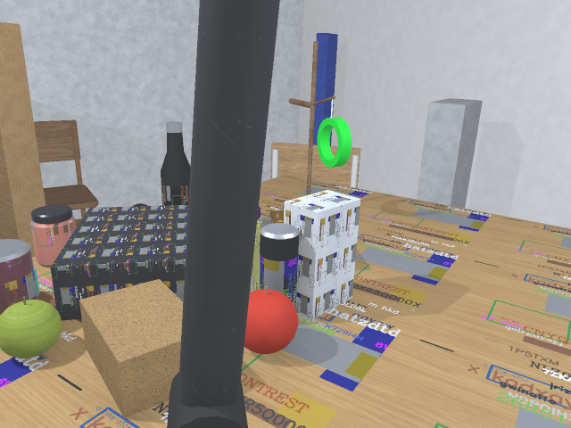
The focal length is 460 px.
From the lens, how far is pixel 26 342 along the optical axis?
52.4 cm

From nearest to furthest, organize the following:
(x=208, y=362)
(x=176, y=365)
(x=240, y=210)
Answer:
(x=240, y=210)
(x=208, y=362)
(x=176, y=365)

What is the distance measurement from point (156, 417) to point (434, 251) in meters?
0.628

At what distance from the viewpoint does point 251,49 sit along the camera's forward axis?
0.249 metres

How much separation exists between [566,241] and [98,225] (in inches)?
36.98

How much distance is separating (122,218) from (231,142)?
58.4 cm

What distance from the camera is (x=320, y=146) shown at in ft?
3.360

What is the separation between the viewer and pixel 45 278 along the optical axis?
0.748 metres

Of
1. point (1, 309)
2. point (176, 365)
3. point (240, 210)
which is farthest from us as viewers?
point (1, 309)

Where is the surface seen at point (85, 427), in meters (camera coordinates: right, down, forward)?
(-0.198, 0.211, 0.453)

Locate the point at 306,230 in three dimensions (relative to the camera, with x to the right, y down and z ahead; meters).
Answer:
(0.028, 0.022, 0.622)

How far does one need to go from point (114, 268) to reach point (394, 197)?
83.8cm

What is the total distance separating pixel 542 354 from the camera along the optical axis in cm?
59.2

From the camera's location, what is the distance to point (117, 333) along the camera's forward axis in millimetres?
488

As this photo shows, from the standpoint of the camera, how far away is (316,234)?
0.610 metres

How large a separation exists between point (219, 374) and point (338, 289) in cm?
39.1

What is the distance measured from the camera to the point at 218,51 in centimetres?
24.8

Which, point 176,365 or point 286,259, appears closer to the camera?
point 176,365

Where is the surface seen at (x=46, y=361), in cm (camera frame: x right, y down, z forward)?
(-28.5, 17.6, 54.8)

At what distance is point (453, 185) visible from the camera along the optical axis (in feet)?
6.823

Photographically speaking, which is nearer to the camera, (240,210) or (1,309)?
(240,210)

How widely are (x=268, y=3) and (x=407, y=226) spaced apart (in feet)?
2.812

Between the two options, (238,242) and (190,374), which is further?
(190,374)
